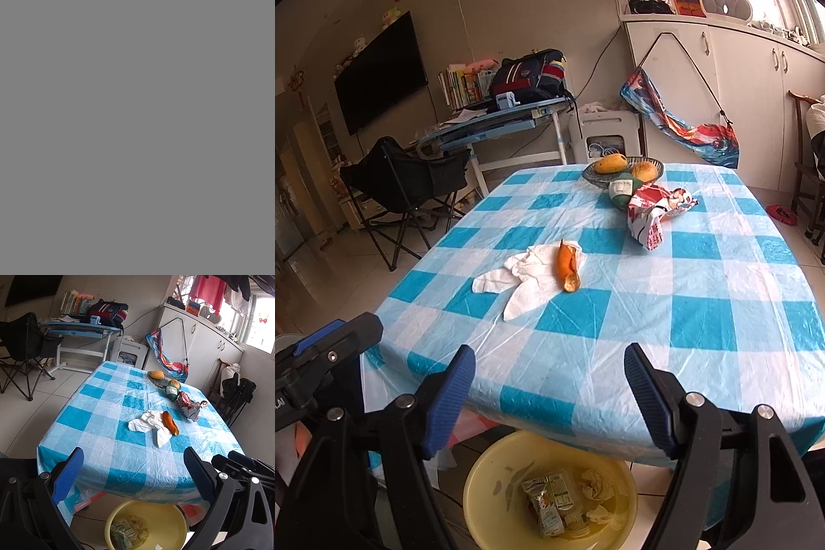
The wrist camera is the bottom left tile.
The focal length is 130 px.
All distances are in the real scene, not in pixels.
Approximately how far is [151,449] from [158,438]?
28 mm

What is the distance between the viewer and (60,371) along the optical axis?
1.27 m

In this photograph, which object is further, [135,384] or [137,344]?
[137,344]

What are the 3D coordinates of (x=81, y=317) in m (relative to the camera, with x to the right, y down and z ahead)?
(-0.562, -0.970, 0.982)

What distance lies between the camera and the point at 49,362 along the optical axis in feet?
4.06

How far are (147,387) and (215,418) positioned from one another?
10.46 inches

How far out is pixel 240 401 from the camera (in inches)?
38.62

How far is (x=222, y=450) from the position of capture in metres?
0.27

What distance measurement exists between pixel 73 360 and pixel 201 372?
5.177 feet

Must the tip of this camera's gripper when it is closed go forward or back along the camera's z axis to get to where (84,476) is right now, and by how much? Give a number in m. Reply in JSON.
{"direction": "forward", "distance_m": 0.025}

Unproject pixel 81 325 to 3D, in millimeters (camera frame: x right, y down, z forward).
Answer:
(-456, -727, 837)

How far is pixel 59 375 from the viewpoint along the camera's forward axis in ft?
3.91

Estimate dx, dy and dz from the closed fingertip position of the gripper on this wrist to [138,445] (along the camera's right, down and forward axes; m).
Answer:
(0.006, 0.021, 0.088)

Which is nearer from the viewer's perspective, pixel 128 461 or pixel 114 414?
pixel 128 461

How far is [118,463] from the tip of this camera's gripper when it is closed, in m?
0.06

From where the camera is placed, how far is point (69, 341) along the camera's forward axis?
4.133 ft

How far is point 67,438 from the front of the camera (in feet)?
0.59

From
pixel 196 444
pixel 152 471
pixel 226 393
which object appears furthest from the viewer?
pixel 226 393

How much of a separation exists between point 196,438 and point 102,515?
47.1cm

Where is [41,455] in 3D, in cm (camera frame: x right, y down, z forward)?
(-13.8, 6.2, 14.4)

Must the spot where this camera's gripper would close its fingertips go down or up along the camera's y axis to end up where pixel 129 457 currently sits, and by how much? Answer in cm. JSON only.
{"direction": "down", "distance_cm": 3.4}

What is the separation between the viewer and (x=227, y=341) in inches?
43.96

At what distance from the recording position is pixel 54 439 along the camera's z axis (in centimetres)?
16.8

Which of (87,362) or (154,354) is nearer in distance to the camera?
(154,354)

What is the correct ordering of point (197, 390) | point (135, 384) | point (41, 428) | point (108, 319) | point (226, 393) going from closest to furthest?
point (135, 384), point (197, 390), point (41, 428), point (108, 319), point (226, 393)

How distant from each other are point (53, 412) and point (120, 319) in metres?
0.93

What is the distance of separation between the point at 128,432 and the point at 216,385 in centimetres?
159.5
